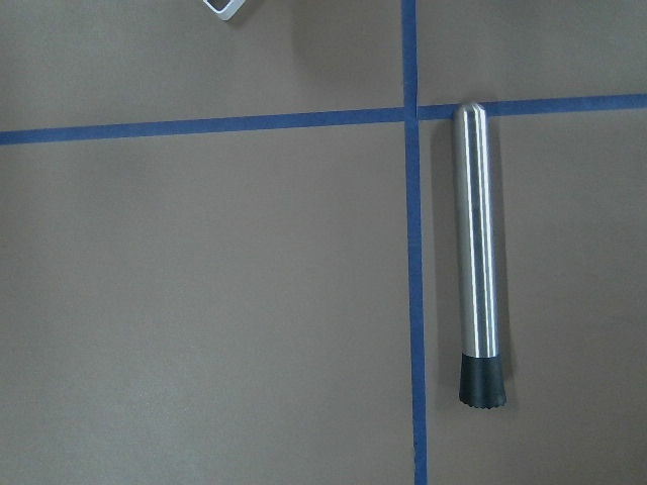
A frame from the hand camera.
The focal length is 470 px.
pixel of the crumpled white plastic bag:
not in frame
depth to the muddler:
327 mm
